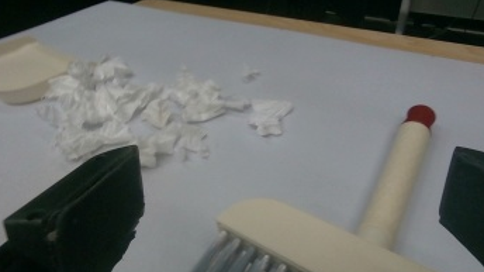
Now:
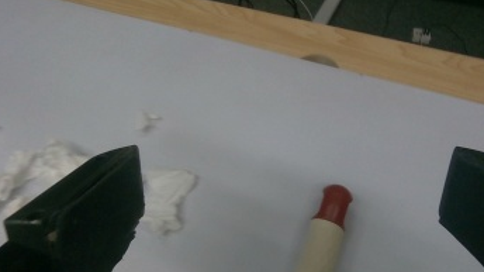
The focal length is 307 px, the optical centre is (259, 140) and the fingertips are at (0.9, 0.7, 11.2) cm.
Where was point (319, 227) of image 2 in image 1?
[409, 126]
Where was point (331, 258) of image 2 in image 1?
[421, 147]
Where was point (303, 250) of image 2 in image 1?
[394, 143]
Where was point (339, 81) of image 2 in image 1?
[411, 58]
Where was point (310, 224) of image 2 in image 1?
[399, 127]
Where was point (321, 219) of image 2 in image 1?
[411, 121]
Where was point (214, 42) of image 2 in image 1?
[302, 35]
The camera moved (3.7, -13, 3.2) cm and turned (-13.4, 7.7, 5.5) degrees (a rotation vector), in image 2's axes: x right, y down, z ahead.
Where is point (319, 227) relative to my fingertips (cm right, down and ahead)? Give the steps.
In image 1: (409, 126)
Lens distortion: small
Corrected for the turn = (409, 126) rotated by (13.4, -7.7, -5.5) degrees = (360, 42)
Shift in y = 42 - 227 = -185 px
Pixels from centre = 42 - 140 = -98 px
Depth = (focal length · move down - pixels from centre · move ahead) / shift = (307 · (-13) - (-98) · 3.2) / (-185) = (-3991 - (-313.6)) / (-185) = -3677.4 / (-185) = 19.9 cm
Right of the camera = (x - centre x) · depth / focal length = (319 - 259) · 19.9 / 307 = 3.9 cm
Down from the camera = (y - centre y) · depth / focal length = (227 - 140) · 19.9 / 307 = 5.6 cm
Offset = (right, down, depth) - fingertips = (3.9, 5.6, 19.9) - (0.9, 0.7, 11.2) = (3.0, 4.9, 8.7) cm
Between the fingers? no
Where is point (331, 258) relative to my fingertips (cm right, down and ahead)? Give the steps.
In image 1: (421, 147)
Lens distortion: small
Corrected for the turn = (421, 147) rotated by (13.4, -7.7, -5.5) degrees = (371, 63)
Shift in y = 63 - 258 = -195 px
Pixels from centre = 63 - 140 = -77 px
Depth = (focal length · move down - pixels from centre · move ahead) / shift = (307 · (-13) - (-77) · 3.2) / (-195) = (-3991 - (-246.4)) / (-195) = -3744.6 / (-195) = 19.2 cm
Right of the camera = (x - centre x) · depth / focal length = (331 - 259) · 19.2 / 307 = 4.5 cm
Down from the camera = (y - centre y) · depth / focal length = (258 - 140) · 19.2 / 307 = 7.4 cm
Offset = (right, down, depth) - fingertips = (4.5, 7.4, 19.2) - (0.9, 0.7, 11.2) = (3.6, 6.7, 8.0) cm
Between the fingers? no
